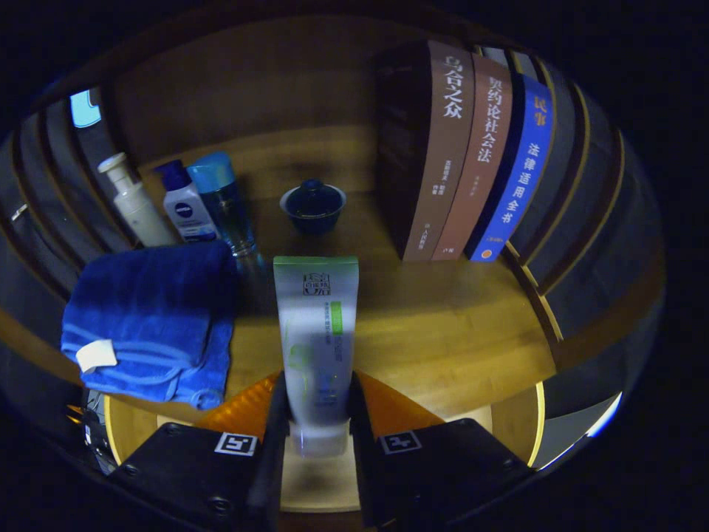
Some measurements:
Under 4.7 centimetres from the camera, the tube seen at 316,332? No
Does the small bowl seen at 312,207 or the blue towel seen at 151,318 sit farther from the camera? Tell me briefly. the small bowl
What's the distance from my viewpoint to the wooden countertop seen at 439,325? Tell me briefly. About 21.3 centimetres.
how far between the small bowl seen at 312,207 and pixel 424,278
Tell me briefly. Estimated: 15.5 centimetres.
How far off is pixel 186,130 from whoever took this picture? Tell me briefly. That's 22.0 centimetres.
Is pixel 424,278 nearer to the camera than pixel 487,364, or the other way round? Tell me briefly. Pixel 487,364 is closer.
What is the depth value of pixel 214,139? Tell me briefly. It's about 24.6 centimetres away.
